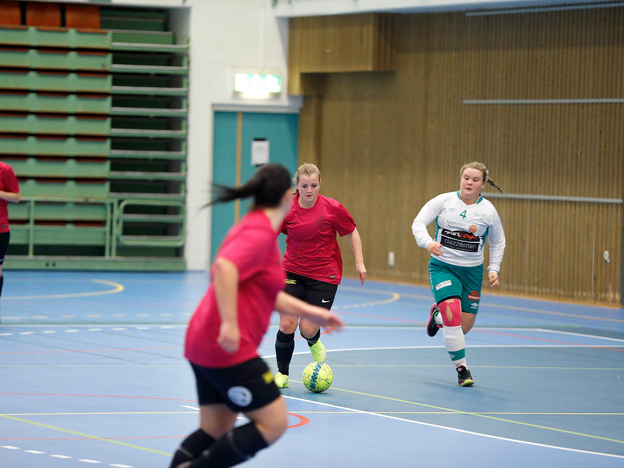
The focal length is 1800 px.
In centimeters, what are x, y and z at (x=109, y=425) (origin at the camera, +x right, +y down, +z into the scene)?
(-137, 130, 1219)

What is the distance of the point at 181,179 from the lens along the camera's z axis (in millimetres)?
34714

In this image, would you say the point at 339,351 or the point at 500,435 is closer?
the point at 500,435

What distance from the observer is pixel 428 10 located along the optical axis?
31.6 meters

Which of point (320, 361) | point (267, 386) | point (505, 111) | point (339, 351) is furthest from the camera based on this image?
point (505, 111)

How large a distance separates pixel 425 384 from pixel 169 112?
19.3 meters

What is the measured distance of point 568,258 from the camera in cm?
2918

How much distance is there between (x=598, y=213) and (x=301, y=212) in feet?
46.5

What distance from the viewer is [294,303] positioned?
814cm

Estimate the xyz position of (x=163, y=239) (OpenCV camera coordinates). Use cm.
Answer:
(-284, 10, 3434)

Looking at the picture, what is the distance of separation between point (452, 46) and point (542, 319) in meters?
8.17

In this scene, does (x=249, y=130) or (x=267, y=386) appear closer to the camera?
(x=267, y=386)

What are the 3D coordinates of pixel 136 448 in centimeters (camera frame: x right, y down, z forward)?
(-108, 132, 1103)

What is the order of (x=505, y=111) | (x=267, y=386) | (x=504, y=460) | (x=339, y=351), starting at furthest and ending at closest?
1. (x=505, y=111)
2. (x=339, y=351)
3. (x=504, y=460)
4. (x=267, y=386)

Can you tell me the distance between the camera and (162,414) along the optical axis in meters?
12.9

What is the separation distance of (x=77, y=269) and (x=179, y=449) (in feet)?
84.0

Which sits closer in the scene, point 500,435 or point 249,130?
point 500,435

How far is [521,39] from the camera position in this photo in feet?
99.0

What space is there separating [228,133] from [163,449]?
24.8 m

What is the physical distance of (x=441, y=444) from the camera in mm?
11720

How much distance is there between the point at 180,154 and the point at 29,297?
9318 millimetres

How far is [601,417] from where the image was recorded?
540 inches

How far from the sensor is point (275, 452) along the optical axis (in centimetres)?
1119
